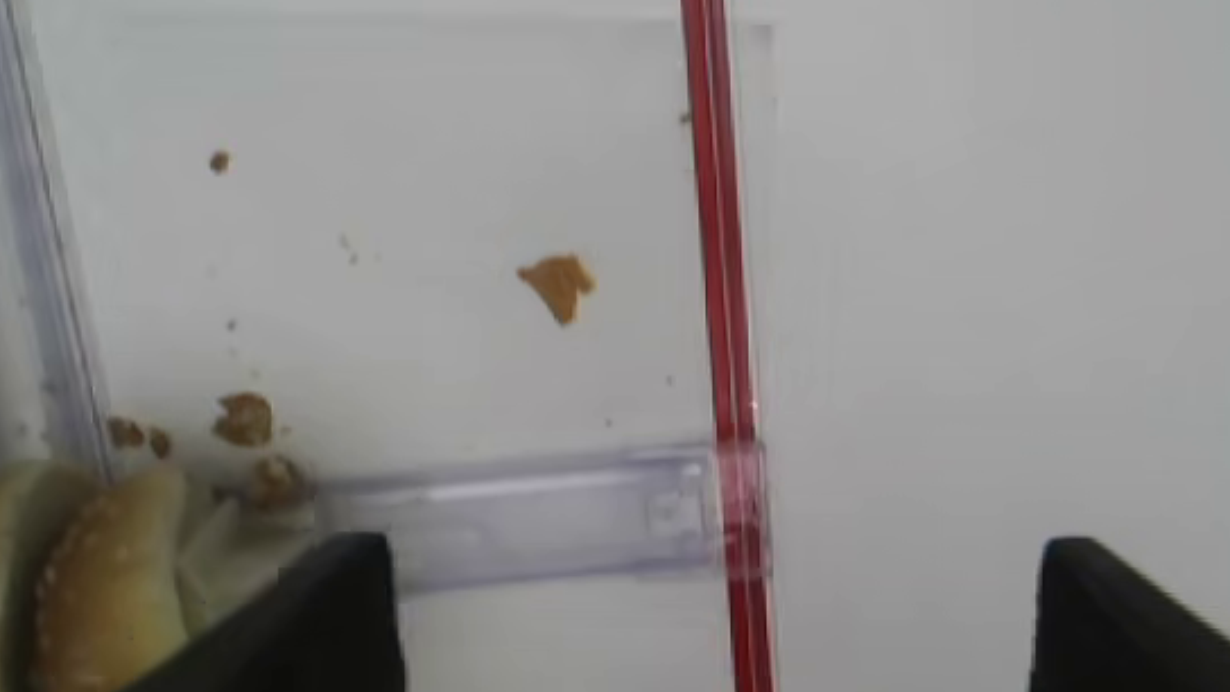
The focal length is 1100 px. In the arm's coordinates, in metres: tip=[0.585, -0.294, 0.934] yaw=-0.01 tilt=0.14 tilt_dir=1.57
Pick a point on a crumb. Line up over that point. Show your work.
Crumb: pixel (559, 277)
Spot straight below the gripper: (714, 296)
Error right in the picture: about -0.039 m
Error up in the picture: about 0.005 m
Picture right, in the arm's axes = (cos(yaw), sin(yaw)) = (cos(-0.01), sin(-0.01)) = (1.000, -0.010)
Picture up, in the arm's axes = (-sin(yaw), cos(yaw)) = (0.010, 1.000)
Move = error right * picture right + error up * picture up = -0.039 * (1.000, -0.010) + 0.005 * (0.010, 1.000) = (-0.039, 0.005) m
Target = tip + move = (0.585, -0.294) + (-0.039, 0.005) = (0.546, -0.289) m
Distance to move = sqrt((-0.039)^2 + 0.005^2) = 0.039 m
Lined up before moving (within 0.02 m)? 0.039 >= 0.02, so no
